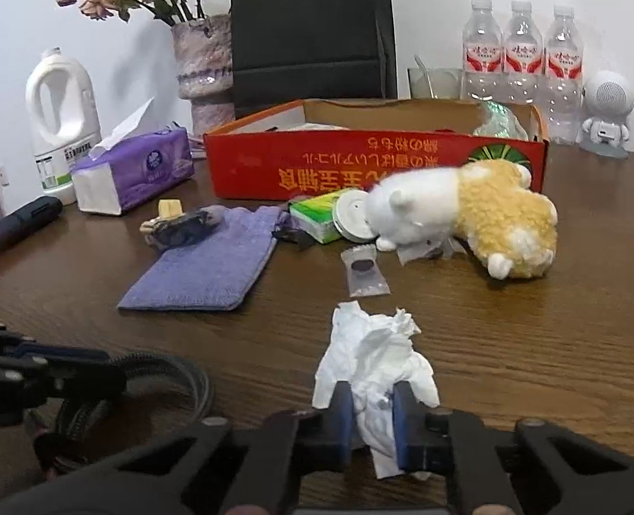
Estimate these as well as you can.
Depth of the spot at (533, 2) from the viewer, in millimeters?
497 millimeters
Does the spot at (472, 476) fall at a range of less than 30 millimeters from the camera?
no
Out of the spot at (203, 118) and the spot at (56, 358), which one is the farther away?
the spot at (203, 118)
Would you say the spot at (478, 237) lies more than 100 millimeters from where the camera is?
yes
